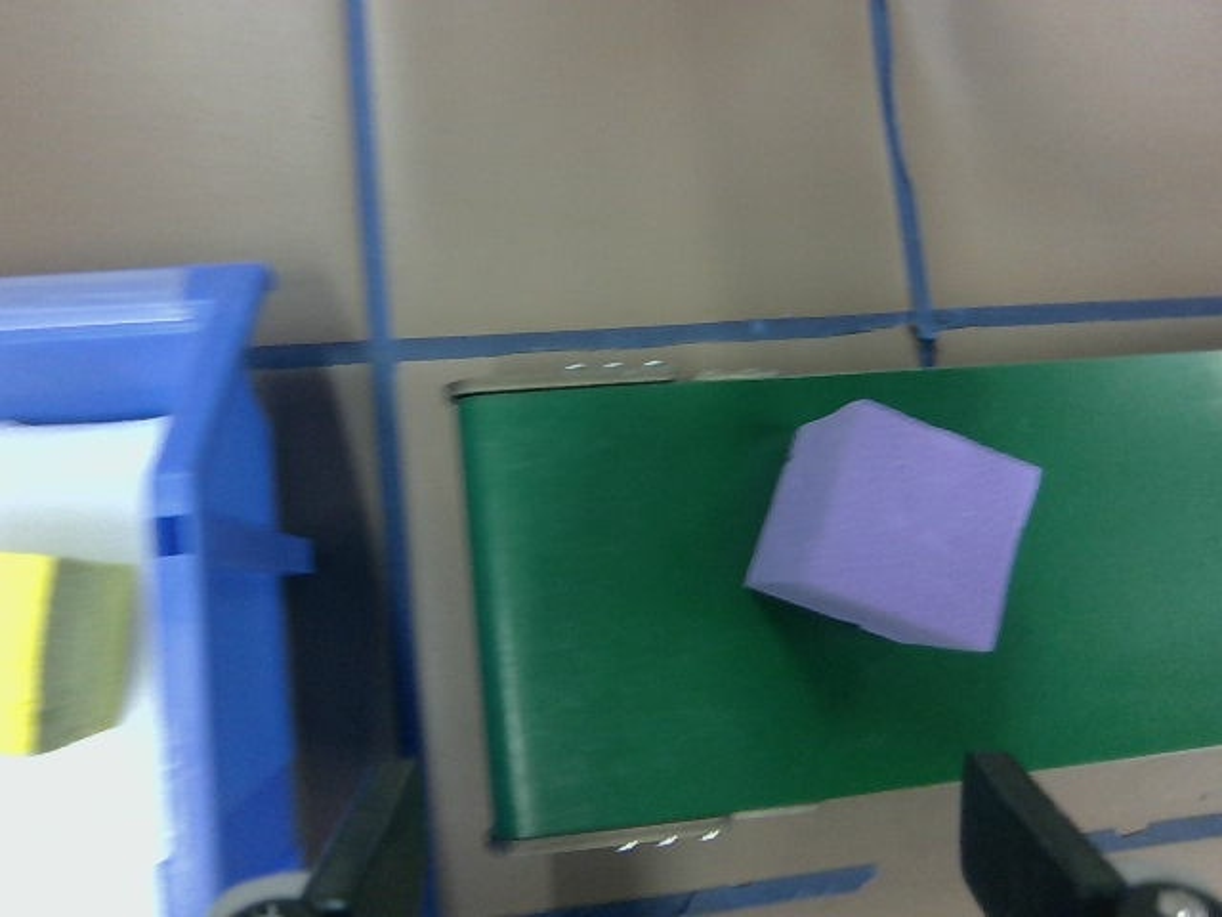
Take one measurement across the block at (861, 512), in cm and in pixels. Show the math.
Real size ≈ 8.1 cm
Endpoints: (777, 482), (1012, 568)
Apparent size = √((1012 - 777)² + (568 - 482)²) = 250 px
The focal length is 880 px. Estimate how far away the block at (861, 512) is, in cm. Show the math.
Distance = focal length × real size / apparent size = 880 × 8.1 / 250 = 28.5 cm
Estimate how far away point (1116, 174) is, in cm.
41.8
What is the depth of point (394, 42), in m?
0.402
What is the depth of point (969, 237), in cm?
41.2
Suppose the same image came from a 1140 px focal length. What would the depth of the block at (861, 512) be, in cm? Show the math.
Distance = focal length × real size / apparent size = 1140 × 8.1 / 250 = 36.9 cm
